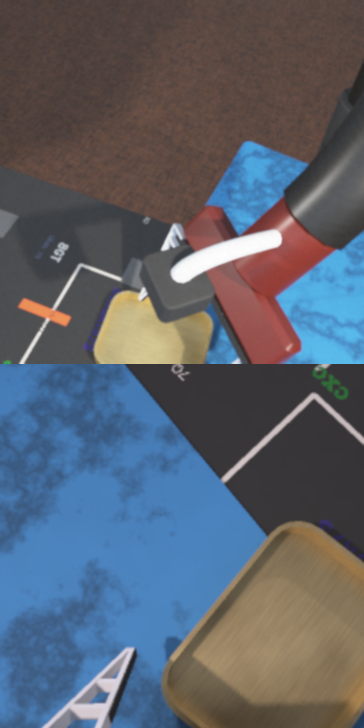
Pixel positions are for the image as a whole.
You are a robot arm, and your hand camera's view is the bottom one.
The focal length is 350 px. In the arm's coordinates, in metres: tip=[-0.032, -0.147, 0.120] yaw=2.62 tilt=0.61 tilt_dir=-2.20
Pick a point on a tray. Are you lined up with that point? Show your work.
Tray: pixel (287, 657)
Where the gripper would land if lowered vertically: (251, 648)
Gap right in the image ≈ 0.019 m
Gap up in the image ≈ -0.004 m
Image right, in the arm's axes = (cos(yaw), sin(yaw)) = (cos(2.62), sin(2.62)) = (-0.867, 0.498)
Image up, in the arm's axes = (-sin(yaw), cos(yaw)) = (-0.498, -0.867)
Move = gap right × image right + gap up × image up = 0.019 × (-0.867, 0.498) + (-0.004) × (-0.498, -0.867) = (-0.014, 0.013) m
Target = tip + move = (-0.032, -0.147) + (-0.014, 0.013) = (-0.046, -0.134) m
Length of the move = √((-0.014)² + 0.013²) = 0.019 m
Lined up (within 0.02 m)? 0.019 < 0.02, so yes
